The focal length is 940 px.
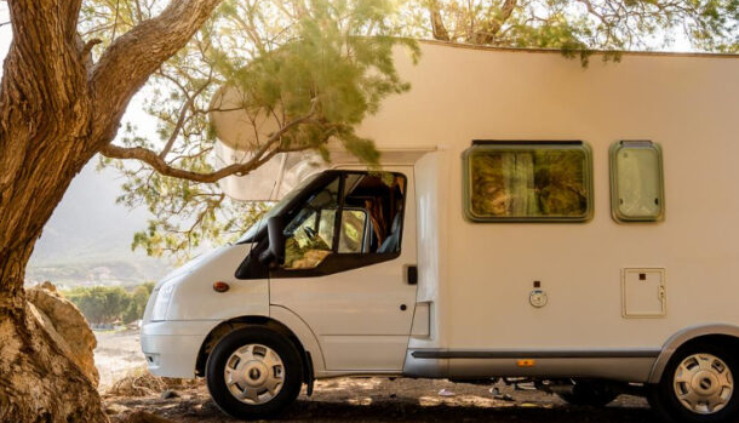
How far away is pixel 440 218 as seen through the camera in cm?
731

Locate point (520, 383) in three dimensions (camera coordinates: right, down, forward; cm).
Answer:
(126, 145, 829)

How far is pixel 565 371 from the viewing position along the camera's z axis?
738 centimetres

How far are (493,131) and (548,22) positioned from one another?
4.22 m

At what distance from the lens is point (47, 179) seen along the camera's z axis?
576cm

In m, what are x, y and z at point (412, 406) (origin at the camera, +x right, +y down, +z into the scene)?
(0.37, 1.73, 8.64)

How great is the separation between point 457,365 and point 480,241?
3.10 ft

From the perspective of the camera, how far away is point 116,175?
45.4ft

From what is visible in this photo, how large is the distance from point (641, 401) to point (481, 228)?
10.8ft

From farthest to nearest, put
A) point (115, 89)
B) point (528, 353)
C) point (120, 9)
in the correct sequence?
point (120, 9) > point (528, 353) > point (115, 89)

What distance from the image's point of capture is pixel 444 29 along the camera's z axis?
1290 centimetres

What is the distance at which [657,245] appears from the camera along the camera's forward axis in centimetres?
741

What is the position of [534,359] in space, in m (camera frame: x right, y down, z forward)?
(1.23, 1.10, 7.33)

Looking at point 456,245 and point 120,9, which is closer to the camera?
point 456,245

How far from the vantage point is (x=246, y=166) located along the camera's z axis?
6843 mm

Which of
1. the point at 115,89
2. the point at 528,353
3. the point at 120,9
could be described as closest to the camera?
the point at 115,89

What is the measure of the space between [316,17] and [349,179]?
1640 millimetres

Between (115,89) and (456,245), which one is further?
(456,245)

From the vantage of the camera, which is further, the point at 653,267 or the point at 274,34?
the point at 274,34

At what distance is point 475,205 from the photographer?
7.39 metres

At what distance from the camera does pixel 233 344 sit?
293 inches

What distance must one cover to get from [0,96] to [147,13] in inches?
253

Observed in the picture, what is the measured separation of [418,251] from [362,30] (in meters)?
1.97
